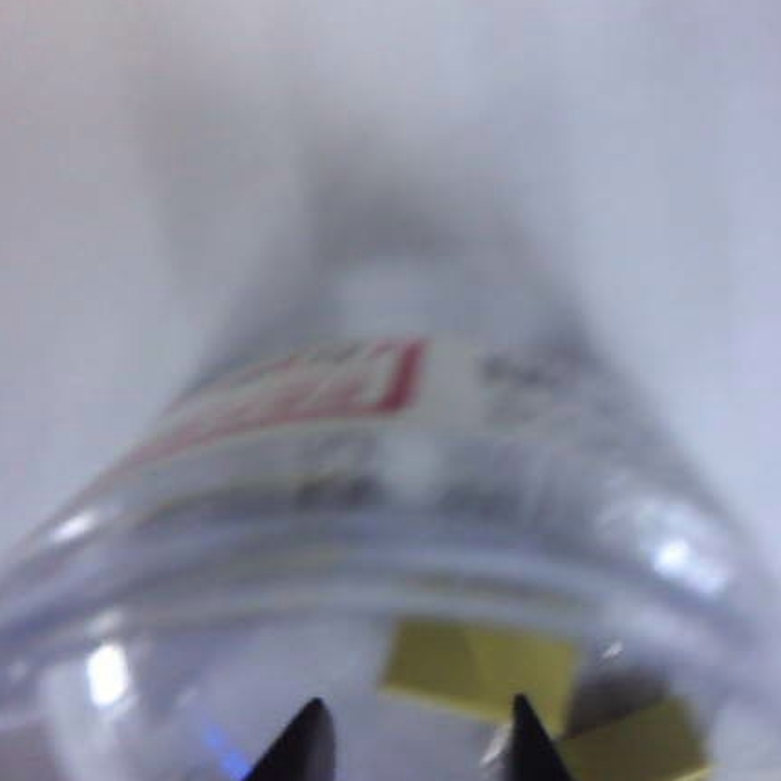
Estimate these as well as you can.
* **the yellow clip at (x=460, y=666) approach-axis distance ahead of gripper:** 1.7 centimetres
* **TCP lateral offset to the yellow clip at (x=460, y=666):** 0.2 centimetres right
